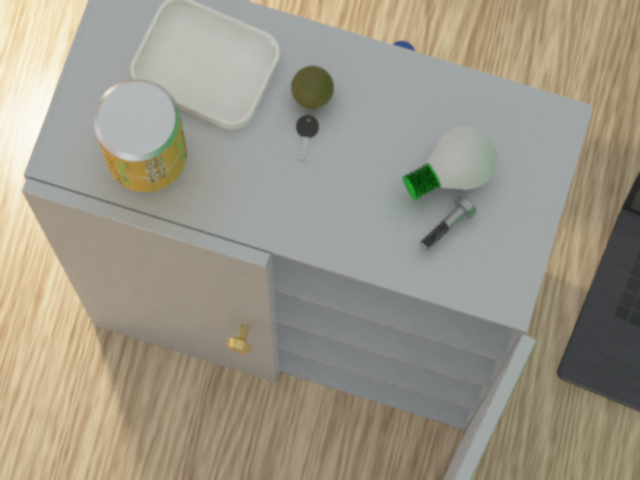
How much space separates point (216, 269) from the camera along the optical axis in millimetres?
1783

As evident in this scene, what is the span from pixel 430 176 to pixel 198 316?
44.3 centimetres

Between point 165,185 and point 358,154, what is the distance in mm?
178

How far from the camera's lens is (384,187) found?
1.727 m

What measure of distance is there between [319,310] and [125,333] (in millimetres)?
377

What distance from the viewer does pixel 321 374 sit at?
2303 mm

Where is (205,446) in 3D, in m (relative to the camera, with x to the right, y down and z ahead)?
(-0.138, 0.249, 2.286)

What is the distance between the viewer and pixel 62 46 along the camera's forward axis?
2408mm

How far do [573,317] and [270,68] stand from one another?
0.734m

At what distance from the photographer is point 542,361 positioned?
7.594 ft

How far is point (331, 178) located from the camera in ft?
5.670

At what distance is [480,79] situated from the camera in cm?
175.3

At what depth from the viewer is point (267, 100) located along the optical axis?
1.746 meters

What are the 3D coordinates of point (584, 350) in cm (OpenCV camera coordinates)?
(32.2, 13.4, 230.6)

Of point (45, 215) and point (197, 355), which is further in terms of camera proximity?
point (197, 355)

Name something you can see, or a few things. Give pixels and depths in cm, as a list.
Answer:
- can [141,135]: 162.2 cm
- bolt [449,221]: 170.2 cm

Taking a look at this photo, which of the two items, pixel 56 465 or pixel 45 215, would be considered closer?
pixel 45 215
